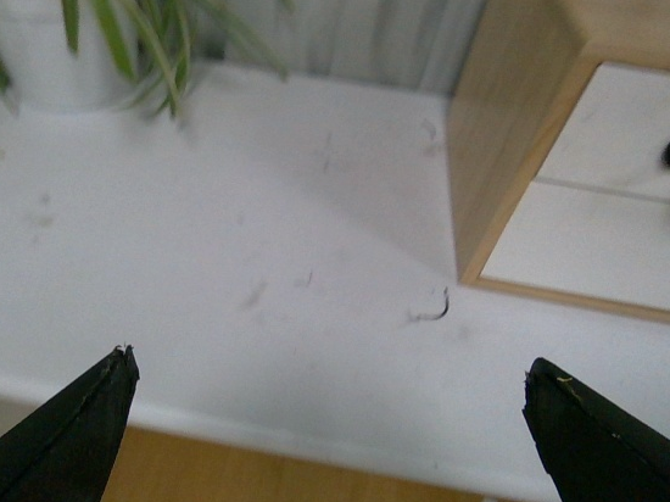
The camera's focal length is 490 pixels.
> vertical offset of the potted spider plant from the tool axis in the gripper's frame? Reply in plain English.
Move 3.8 centimeters up.
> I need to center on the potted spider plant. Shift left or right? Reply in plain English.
My answer: left.
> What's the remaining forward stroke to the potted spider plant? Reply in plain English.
41.9 centimeters from the fingertips.
